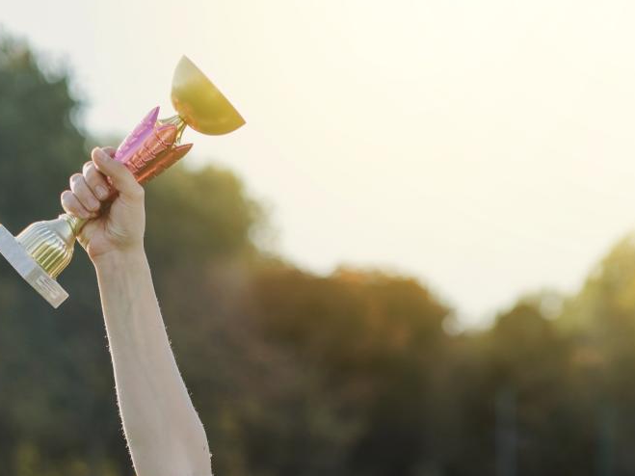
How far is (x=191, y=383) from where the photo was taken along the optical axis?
147 ft

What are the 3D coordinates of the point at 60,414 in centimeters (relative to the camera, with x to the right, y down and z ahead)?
(-729, 501, 3862)

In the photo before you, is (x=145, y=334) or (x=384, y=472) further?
(x=384, y=472)

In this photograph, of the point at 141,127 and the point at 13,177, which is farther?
the point at 13,177

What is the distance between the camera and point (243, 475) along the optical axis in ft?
154

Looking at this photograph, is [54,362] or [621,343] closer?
[54,362]

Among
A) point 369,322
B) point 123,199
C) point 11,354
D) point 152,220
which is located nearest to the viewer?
point 123,199

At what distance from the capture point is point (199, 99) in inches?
113

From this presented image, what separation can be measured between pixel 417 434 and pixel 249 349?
30.4ft

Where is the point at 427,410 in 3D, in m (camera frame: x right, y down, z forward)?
(4.48, 7.05, 55.65)

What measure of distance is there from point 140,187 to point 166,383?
431 mm

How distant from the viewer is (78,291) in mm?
39291

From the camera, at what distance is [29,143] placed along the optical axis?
39.5 meters

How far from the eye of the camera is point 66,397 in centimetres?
3897

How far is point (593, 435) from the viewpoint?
55662 millimetres

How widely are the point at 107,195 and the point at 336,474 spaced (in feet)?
159

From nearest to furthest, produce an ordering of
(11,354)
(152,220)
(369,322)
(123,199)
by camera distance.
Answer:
(123,199) < (11,354) < (152,220) < (369,322)

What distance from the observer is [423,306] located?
6194 centimetres

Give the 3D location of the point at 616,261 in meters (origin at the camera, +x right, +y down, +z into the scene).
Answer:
(16.55, 1.31, 75.66)

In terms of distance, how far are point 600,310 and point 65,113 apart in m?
34.7

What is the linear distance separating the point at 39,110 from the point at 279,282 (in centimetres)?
1694

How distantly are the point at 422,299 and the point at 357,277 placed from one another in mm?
3388

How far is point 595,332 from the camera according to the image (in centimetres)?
6465
